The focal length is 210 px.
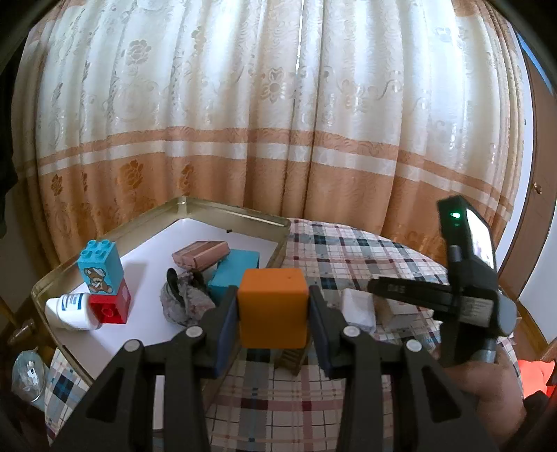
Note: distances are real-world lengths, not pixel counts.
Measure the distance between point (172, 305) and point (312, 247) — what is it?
0.795ft

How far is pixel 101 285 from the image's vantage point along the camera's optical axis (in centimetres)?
13.9

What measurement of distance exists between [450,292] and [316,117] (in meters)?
0.386

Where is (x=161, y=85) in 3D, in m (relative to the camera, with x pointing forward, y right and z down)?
(0.394, -0.290, -0.402)

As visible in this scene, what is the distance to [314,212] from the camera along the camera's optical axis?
44.9 cm

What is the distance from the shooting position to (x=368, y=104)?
0.345m

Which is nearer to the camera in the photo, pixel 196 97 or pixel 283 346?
pixel 283 346

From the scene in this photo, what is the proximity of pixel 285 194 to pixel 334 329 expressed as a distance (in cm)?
39.7

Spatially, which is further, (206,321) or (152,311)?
(152,311)

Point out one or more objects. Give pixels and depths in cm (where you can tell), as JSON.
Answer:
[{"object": "brown box", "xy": [202, 253], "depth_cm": 19.9}, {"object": "gold tray", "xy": [240, 213], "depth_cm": 32.0}, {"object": "orange cube", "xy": [272, 308], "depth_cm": 10.7}, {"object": "small white box", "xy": [359, 308], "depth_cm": 20.4}, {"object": "white bottle", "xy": [71, 311]}, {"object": "teal box", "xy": [233, 275], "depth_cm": 20.2}]

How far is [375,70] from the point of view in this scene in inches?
11.75

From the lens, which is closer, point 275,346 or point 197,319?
point 275,346

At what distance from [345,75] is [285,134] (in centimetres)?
18.5

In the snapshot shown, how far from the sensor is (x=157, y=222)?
0.959 feet

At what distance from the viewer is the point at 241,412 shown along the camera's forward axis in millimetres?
119

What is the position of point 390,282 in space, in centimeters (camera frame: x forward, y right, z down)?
(16.1, 10.2, 3.8)

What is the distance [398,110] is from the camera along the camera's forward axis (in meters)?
0.312

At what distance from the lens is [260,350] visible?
0.176m
